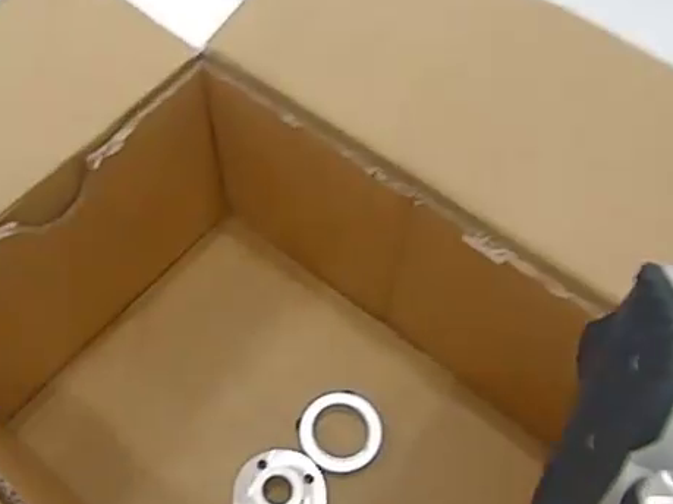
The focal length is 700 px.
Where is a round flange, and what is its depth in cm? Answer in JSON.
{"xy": [280, 497], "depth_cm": 42.6}
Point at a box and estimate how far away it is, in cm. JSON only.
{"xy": [403, 169], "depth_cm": 35.1}
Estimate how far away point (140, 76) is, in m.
0.390
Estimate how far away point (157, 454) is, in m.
0.449
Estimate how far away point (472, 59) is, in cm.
36.3
